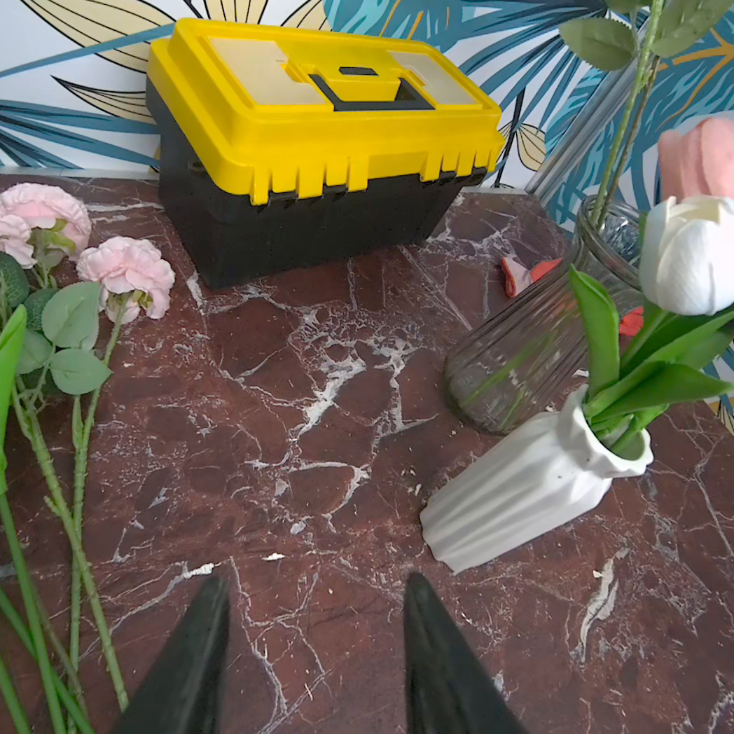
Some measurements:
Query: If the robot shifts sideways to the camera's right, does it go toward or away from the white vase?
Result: Toward
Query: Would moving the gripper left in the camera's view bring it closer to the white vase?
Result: No
